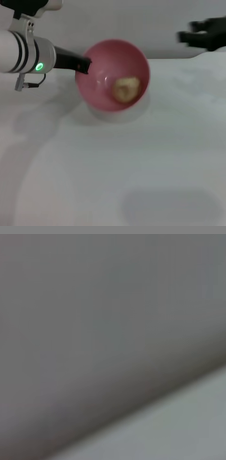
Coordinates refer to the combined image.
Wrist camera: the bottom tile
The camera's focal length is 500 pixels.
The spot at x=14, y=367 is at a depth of 0.336 meters.
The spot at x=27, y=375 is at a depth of 0.348 meters.
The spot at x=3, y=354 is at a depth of 0.323 meters.
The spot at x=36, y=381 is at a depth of 0.358 meters.
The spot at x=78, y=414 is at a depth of 0.415 meters.
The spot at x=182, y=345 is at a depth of 0.439 meters.
